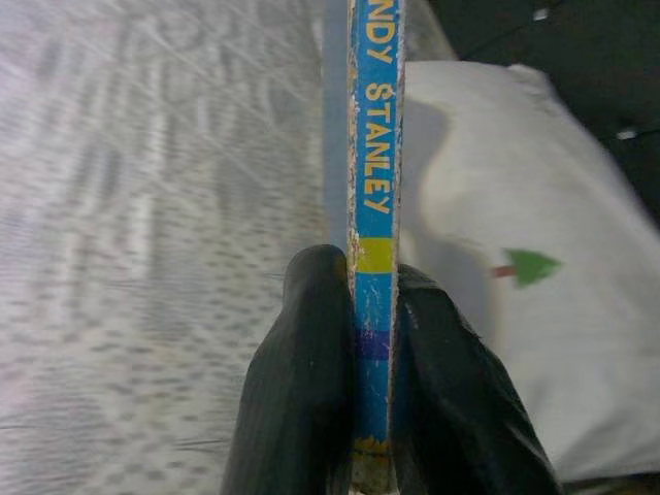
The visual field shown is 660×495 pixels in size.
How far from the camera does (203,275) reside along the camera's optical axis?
42.4cm

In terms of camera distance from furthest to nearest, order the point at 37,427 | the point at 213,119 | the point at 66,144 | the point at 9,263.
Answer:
the point at 213,119 → the point at 66,144 → the point at 9,263 → the point at 37,427

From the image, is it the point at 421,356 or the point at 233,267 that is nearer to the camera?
the point at 421,356

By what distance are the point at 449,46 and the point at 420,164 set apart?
56.7 cm

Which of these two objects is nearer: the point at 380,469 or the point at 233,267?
the point at 380,469

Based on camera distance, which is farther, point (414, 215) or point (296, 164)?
point (296, 164)

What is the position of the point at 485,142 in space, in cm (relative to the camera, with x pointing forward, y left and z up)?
(45.9, -16.4, 11.6)

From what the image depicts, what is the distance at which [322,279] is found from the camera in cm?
7.8

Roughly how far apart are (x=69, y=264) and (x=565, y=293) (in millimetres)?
447

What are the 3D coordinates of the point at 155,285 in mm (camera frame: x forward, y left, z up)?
(401, 173, -35)

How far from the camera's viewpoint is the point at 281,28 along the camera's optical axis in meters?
0.744

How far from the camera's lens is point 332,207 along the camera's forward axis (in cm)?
54.2

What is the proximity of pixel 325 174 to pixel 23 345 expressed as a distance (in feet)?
1.245

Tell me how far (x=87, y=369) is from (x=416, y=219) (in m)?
0.341

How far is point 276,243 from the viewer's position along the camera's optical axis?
47.8 cm

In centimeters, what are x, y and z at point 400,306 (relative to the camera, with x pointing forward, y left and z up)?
(7.3, -1.1, -1.0)

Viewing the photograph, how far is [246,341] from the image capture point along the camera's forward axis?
40.2 centimetres

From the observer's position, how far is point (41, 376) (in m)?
0.329

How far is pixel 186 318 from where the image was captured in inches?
15.51

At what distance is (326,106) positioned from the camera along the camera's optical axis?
2.163 feet

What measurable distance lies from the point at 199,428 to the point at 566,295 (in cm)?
33.2

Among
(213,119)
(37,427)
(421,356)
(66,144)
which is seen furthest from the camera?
(213,119)

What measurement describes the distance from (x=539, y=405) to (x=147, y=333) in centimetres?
33.6
